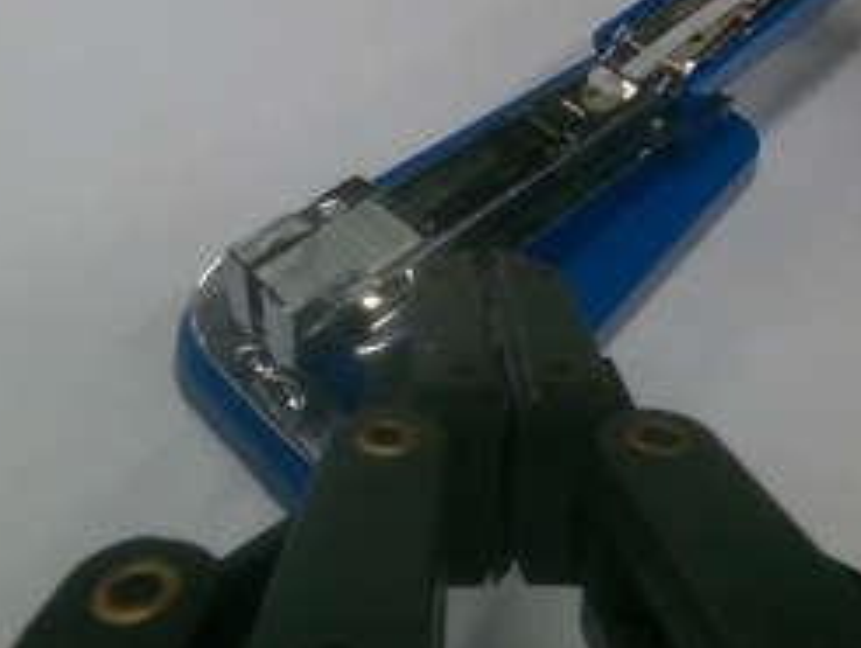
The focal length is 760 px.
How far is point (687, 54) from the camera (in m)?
0.156
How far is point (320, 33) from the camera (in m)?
0.208
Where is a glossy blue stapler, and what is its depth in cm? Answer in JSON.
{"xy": [600, 169], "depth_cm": 14.5}
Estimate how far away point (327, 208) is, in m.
0.117
